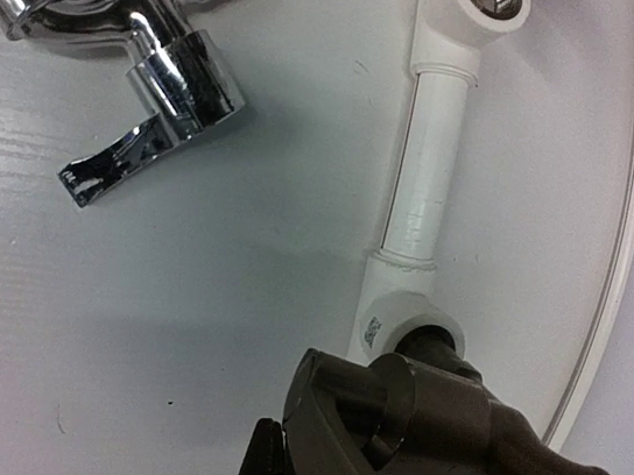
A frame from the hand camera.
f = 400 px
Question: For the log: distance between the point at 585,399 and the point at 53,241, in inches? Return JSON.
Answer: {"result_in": 24.2}

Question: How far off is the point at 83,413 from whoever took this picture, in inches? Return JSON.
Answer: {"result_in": 5.4}

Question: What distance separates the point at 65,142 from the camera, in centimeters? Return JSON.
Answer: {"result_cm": 11.4}

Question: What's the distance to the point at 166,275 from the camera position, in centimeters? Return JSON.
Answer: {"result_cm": 14.4}

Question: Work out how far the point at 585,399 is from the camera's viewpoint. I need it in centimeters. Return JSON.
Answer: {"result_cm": 44.6}

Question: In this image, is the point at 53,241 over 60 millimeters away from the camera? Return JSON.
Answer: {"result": true}

